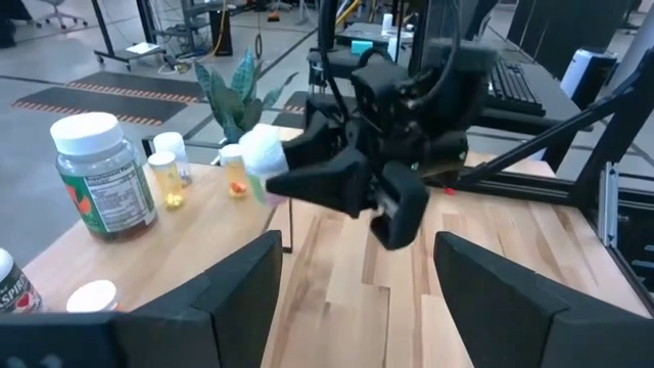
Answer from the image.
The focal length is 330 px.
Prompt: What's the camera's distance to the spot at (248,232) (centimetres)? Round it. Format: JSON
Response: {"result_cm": 35}

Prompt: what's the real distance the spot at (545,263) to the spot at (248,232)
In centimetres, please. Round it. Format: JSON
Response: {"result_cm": 47}

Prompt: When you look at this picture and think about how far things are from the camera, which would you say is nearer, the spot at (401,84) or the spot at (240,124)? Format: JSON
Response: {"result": "spot at (401,84)"}

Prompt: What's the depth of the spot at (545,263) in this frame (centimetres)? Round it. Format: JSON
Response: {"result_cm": 53}

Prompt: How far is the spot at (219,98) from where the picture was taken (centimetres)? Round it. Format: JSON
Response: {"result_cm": 55}

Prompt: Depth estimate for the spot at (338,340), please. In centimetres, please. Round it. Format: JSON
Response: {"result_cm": 41}

